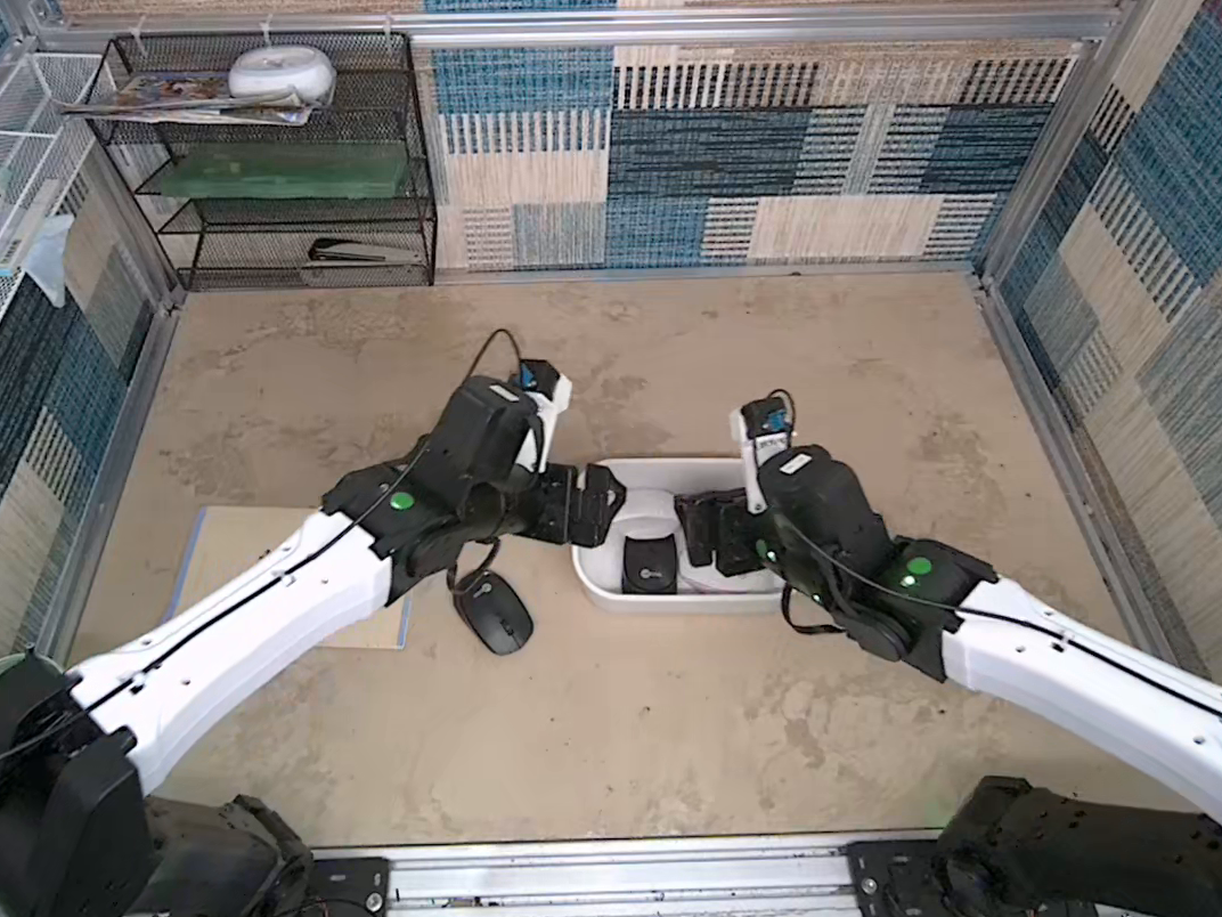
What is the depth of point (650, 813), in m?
0.801
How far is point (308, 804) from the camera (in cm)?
80.8
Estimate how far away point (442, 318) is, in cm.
120.1
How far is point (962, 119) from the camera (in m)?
1.090
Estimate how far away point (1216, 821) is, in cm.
45.6
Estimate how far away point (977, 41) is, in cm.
100.7
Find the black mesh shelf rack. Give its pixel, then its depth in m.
(287, 157), 1.100 m
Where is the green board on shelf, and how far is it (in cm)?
(280, 171), 98.6 cm
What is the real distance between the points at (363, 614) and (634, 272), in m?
0.815
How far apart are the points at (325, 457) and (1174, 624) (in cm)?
96.4
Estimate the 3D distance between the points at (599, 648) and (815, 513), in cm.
36.9
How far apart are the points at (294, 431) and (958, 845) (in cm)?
79.4
